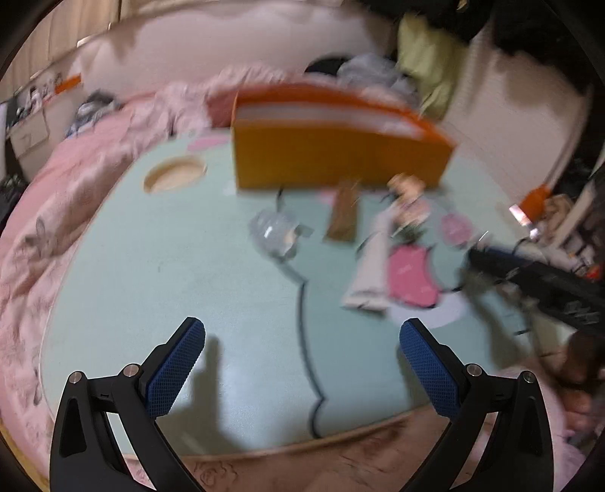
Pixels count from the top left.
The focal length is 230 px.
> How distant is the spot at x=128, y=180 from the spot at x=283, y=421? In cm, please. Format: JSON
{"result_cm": 28.8}
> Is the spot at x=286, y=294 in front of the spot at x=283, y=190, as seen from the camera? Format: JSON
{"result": true}
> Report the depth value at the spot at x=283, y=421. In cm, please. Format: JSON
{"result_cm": 9.5}
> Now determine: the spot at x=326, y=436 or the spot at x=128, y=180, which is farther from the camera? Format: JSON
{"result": "spot at x=128, y=180"}
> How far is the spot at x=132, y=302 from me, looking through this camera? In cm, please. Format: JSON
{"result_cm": 12.5}
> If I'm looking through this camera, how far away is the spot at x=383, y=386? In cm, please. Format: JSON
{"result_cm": 11.0}
